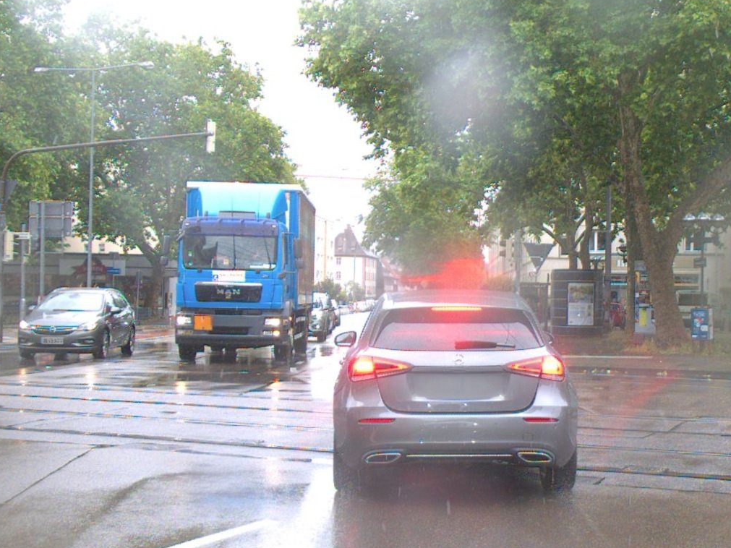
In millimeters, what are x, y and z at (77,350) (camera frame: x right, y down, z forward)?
(-6057, 1538, 25266)

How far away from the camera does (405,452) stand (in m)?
7.77

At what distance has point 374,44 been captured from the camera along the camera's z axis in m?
32.2

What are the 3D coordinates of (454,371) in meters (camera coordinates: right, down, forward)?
(0.60, 0.63, 7.87)

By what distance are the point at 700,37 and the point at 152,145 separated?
49118mm

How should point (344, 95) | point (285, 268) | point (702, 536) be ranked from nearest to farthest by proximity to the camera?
point (702, 536) → point (285, 268) → point (344, 95)

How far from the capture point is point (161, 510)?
7916mm

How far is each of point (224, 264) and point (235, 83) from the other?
55086mm

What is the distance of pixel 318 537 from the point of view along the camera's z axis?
7658mm

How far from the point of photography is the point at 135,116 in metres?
72.2

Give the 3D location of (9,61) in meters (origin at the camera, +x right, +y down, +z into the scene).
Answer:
(-15.94, -9.08, 54.19)

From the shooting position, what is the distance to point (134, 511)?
8032mm

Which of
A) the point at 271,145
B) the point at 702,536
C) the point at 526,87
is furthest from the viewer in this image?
the point at 271,145

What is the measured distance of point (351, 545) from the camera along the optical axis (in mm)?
7796

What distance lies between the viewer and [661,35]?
29.2 meters

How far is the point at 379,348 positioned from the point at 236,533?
1487mm

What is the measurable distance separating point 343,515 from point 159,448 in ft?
12.4

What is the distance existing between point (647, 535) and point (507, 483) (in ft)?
3.29

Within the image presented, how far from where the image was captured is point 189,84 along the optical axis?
2921 inches

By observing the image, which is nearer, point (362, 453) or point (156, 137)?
point (362, 453)

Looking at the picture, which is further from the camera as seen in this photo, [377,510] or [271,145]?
[271,145]

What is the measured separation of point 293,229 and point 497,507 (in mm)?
19854

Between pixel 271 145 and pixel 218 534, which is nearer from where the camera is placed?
pixel 218 534
